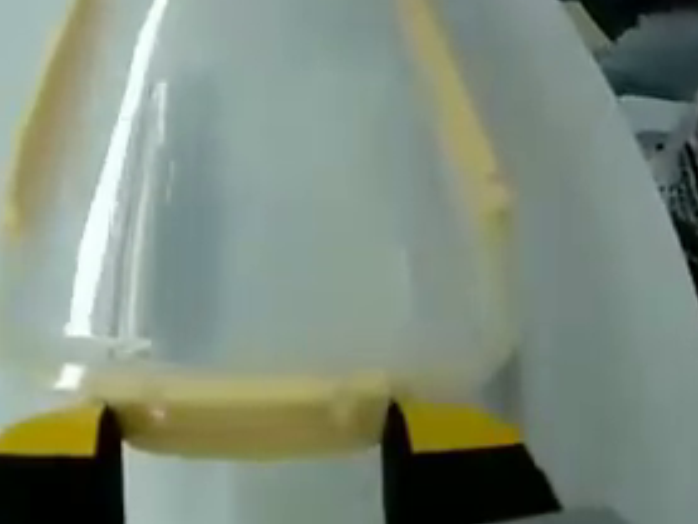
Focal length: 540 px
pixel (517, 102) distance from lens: 0.271 m
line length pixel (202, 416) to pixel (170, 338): 0.086 m
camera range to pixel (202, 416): 0.110 m
